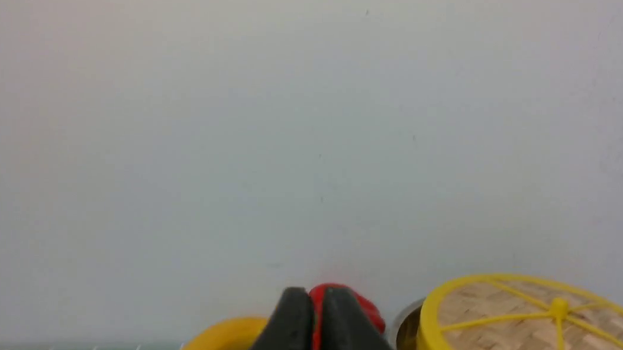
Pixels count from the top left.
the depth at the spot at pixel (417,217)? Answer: Roughly 0.590 m from the viewpoint.
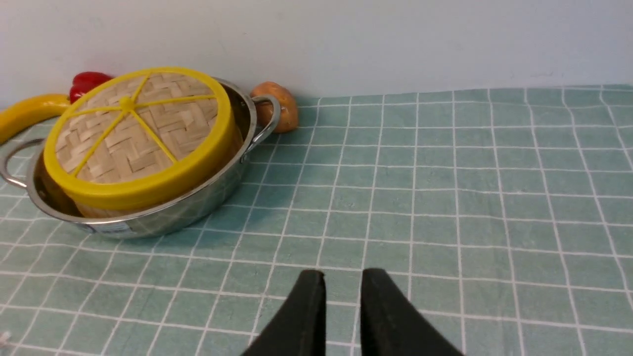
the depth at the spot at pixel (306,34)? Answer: Roughly 0.618 m from the viewpoint.
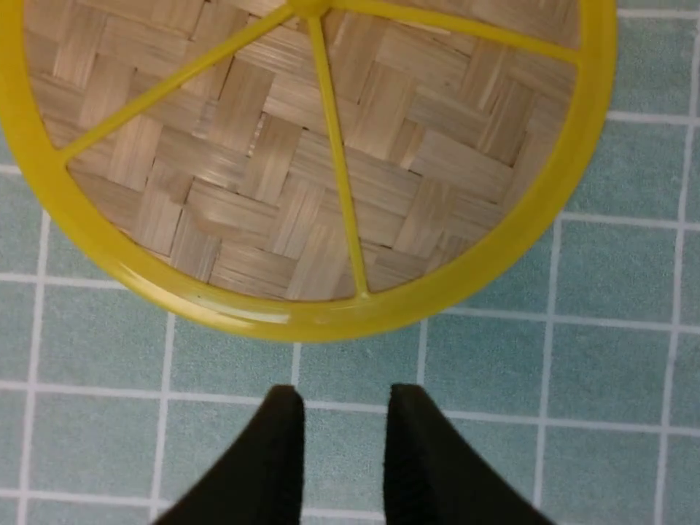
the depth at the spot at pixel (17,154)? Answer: Roughly 0.215 m from the viewpoint.
